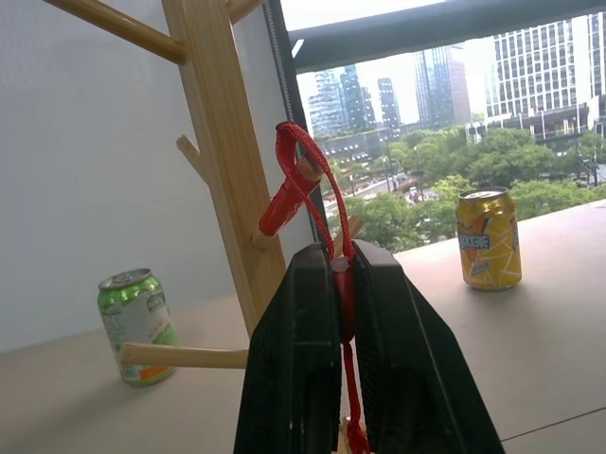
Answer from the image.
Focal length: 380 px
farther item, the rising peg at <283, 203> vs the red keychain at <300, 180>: The rising peg.
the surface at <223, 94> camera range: 159 millimetres.
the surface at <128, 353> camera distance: 150 millimetres.
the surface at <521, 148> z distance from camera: 1166 millimetres.
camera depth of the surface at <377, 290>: 73 millimetres.
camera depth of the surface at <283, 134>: 102 millimetres.
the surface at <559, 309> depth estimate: 349 millimetres.
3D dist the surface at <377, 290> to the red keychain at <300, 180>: 49 millimetres.
